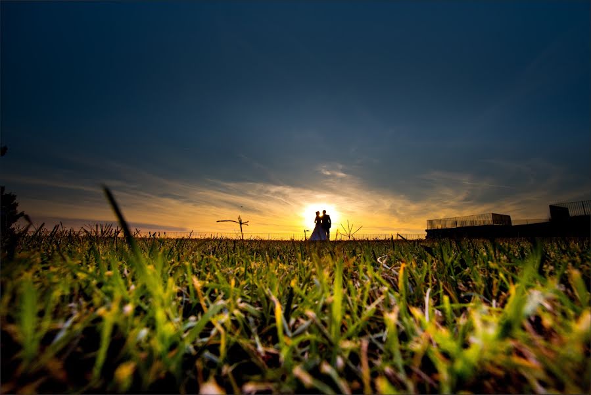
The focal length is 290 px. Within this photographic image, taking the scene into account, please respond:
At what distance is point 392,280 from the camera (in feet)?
6.34

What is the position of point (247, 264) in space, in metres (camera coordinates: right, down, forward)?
(-0.39, 0.54, 2.33)

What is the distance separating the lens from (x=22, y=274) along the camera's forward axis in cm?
143

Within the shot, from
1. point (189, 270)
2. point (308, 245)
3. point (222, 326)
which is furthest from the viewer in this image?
point (308, 245)

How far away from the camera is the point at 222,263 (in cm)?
254

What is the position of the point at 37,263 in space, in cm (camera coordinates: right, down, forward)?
(-149, 38, 165)

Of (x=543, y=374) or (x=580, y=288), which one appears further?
(x=580, y=288)

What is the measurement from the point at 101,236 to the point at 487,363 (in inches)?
172

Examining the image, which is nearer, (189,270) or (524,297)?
(524,297)

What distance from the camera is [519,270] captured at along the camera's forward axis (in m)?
1.90

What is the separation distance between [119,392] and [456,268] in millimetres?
2283

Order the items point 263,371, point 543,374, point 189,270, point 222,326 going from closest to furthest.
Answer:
point 543,374, point 263,371, point 222,326, point 189,270

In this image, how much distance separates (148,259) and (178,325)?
136cm

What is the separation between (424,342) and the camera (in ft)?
3.01

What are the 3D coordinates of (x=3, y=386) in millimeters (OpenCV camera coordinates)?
(-734, 475, 721)

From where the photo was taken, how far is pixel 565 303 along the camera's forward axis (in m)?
1.16

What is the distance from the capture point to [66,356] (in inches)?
34.1

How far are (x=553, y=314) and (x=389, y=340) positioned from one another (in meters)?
0.81

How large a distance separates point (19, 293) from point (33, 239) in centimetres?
321

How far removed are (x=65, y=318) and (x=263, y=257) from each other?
209 centimetres

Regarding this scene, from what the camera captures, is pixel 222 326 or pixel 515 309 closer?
pixel 515 309

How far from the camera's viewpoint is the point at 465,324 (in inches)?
45.8

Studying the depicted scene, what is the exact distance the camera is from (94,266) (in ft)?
6.21
